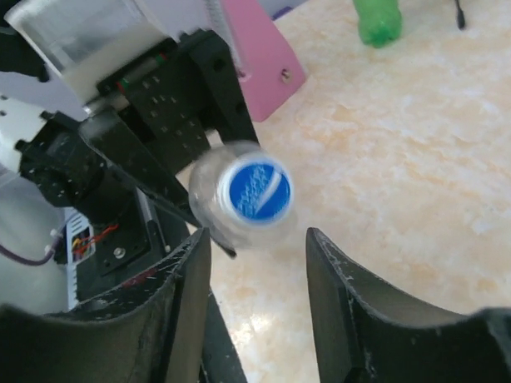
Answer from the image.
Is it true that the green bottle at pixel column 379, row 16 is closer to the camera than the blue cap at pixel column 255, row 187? no
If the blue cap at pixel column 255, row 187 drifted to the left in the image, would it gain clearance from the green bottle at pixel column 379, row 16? yes
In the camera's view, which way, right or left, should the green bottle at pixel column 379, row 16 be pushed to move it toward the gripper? left
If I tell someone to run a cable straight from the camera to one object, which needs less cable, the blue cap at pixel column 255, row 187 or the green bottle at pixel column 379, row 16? the blue cap
